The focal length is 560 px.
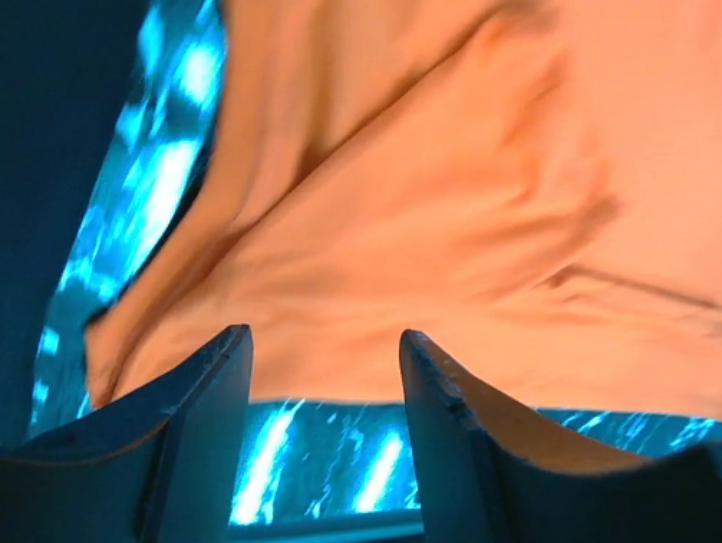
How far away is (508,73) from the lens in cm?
25.7

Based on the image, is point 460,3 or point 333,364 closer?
point 460,3

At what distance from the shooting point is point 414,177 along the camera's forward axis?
0.256 m

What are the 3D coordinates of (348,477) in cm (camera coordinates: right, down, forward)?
(-0.9, 13.3, 36.2)

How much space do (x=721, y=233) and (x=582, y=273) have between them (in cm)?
14.2

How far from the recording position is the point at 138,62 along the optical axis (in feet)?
0.646

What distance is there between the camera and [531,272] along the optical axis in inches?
13.12

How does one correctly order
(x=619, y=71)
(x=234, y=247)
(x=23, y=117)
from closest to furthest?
1. (x=23, y=117)
2. (x=234, y=247)
3. (x=619, y=71)

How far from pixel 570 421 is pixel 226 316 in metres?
0.322

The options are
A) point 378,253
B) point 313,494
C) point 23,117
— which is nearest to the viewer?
point 23,117

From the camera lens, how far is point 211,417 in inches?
3.99

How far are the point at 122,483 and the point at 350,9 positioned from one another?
202mm

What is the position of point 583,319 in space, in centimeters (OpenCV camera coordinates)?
(15.0, 3.2, 38.4)

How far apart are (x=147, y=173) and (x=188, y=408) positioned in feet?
0.505

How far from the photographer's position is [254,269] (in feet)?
0.794

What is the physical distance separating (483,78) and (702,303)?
12.39 inches

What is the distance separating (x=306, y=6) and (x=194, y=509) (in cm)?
18.0

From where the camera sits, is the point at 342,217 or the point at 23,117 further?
the point at 342,217

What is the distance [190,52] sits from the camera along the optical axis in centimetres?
20.4

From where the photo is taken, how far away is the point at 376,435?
35.5 centimetres

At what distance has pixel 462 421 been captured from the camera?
86mm

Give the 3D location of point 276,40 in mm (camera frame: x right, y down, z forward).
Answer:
(-32, -87, 208)

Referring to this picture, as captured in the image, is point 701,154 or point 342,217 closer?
point 342,217
